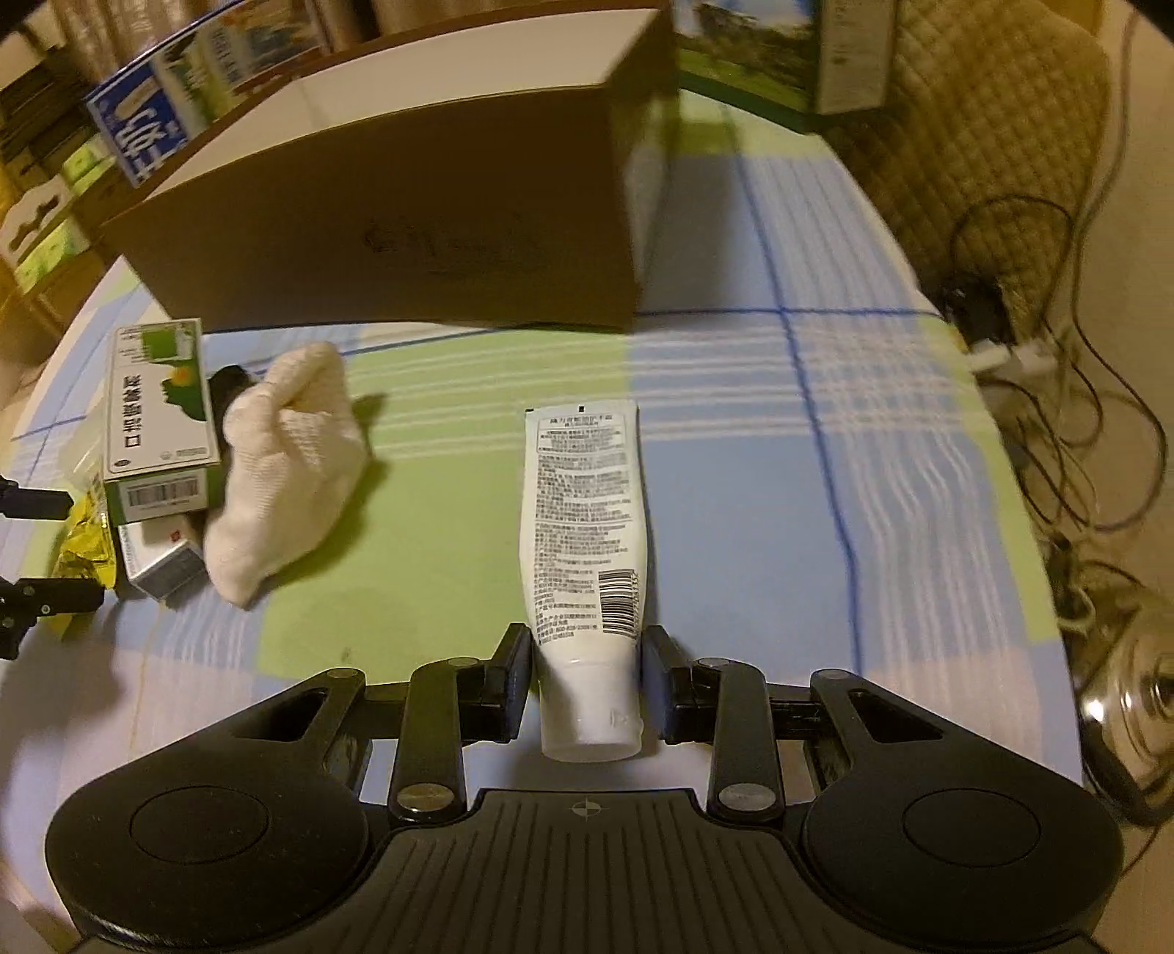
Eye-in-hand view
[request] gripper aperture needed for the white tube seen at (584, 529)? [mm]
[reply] 35 mm
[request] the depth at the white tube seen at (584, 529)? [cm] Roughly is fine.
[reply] 16 cm
